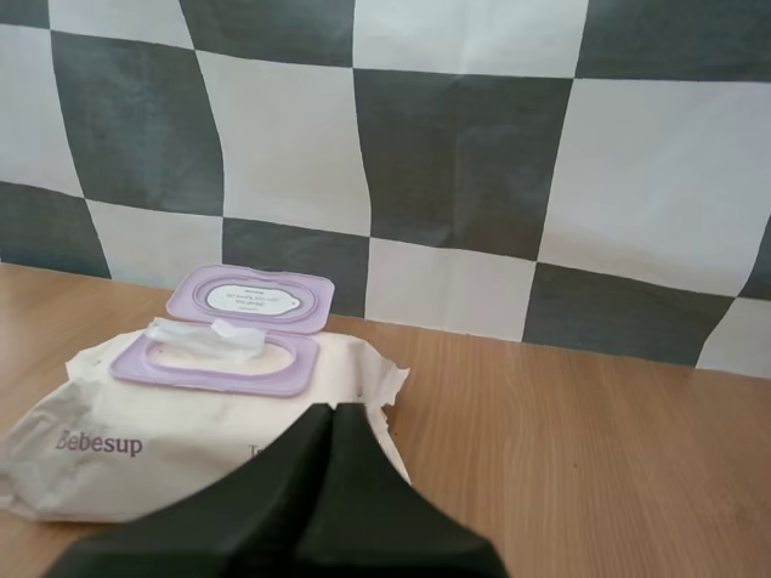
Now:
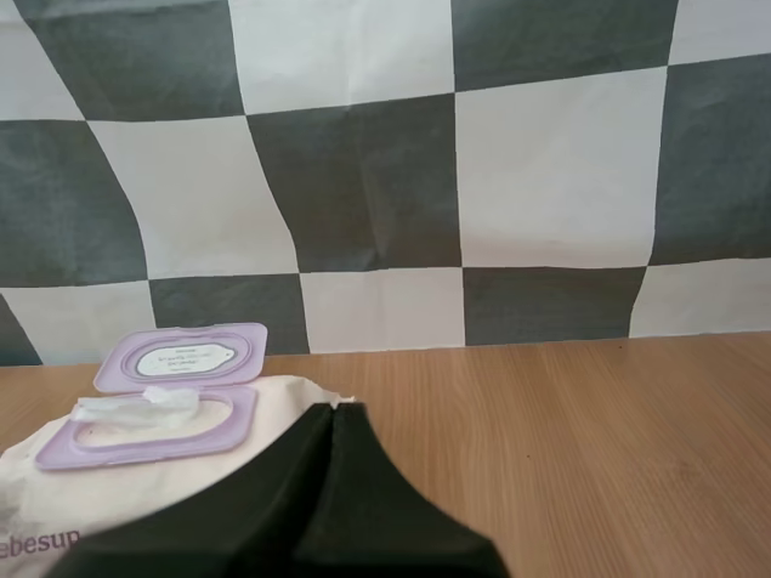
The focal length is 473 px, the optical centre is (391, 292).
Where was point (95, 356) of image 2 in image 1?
[160, 281]
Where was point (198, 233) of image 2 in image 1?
[280, 180]
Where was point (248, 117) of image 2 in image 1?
[355, 70]
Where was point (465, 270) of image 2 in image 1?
[539, 265]
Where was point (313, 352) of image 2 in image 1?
[368, 318]
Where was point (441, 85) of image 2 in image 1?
[561, 69]
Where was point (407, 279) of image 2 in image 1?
[477, 264]
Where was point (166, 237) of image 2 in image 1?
[248, 178]
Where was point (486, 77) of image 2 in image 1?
[610, 67]
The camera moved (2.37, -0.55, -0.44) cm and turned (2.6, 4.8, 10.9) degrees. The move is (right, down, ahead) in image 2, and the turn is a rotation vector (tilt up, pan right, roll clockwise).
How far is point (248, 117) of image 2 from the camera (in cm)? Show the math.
Match in image 1: (355, 70)
Lens distortion: small
With the camera's turn undone = (355, 70) rotated by (-2.6, -4.8, -10.9) degrees = (277, 107)
Shift in x = 277 - 248 = 29 px
Pixels from centre = 277 - 391 = -114 px
Depth = (focal length * move right - pixels from centre * move ahead) / shift = (473 * 2.37 - (-114) * (-0.44)) / 29 = (1121.01 - 50.16) / 29 = 1070.85 / 29 = 36.9 cm
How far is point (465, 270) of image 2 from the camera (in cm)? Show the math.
Match in image 1: (539, 265)
Lens distortion: small
With the camera's turn undone = (539, 265) rotated by (-2.6, -4.8, -10.9) degrees = (491, 264)
Shift in x = 491 - 465 = 26 px
Pixels from centre = 491 - 391 = 100 px
Depth = (focal length * move right - pixels from centre * move ahead) / shift = (473 * 2.37 - 100 * (-0.44)) / 26 = (1121.01 - (-44)) / 26 = 1165.01 / 26 = 44.8 cm
